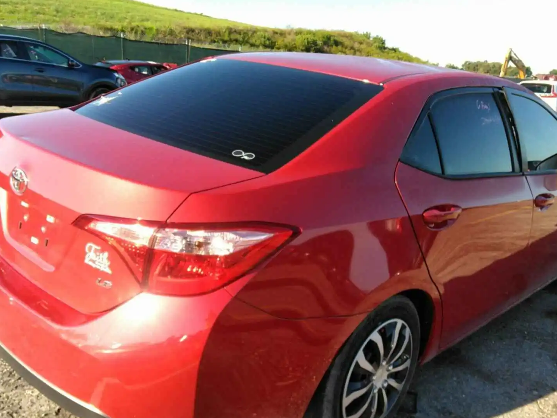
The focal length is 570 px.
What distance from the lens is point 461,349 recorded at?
3524 millimetres

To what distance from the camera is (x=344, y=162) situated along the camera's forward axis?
215cm

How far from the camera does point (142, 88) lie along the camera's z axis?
292cm

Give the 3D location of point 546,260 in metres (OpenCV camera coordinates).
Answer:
(1.78, 0.34, 3.69)

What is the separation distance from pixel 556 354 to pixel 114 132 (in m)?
3.03

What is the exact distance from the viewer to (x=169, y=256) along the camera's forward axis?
5.73 feet

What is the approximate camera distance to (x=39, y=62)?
12.2 m

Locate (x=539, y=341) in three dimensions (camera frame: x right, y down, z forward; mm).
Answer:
(1769, 895, 3736)

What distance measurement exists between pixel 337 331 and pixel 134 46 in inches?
1166

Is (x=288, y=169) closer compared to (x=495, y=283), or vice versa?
(x=288, y=169)

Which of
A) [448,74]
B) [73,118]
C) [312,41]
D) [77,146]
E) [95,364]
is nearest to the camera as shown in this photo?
[95,364]

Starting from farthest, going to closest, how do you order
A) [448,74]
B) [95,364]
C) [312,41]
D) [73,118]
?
[312,41], [448,74], [73,118], [95,364]

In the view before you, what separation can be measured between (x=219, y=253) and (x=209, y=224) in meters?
0.09

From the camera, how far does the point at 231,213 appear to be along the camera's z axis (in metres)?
1.78

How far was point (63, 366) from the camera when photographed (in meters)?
1.89

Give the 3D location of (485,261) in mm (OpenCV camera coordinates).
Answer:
(1078, 275, 2905)

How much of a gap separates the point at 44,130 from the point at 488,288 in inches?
91.0

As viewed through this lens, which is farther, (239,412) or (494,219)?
(494,219)

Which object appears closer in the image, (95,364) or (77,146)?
(95,364)

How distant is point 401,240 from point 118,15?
60193 mm

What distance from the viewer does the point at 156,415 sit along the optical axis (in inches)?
71.1

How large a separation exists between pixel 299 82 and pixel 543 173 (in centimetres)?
175

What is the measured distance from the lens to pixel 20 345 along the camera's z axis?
2.04 m
